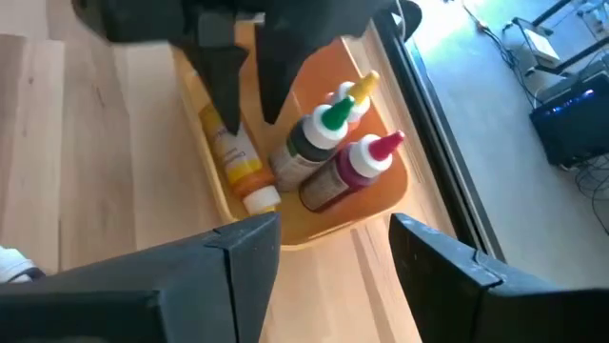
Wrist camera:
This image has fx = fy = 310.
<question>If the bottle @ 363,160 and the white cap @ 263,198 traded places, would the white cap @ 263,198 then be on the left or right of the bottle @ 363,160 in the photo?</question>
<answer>right</answer>
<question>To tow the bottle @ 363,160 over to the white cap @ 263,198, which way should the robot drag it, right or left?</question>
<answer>left</answer>
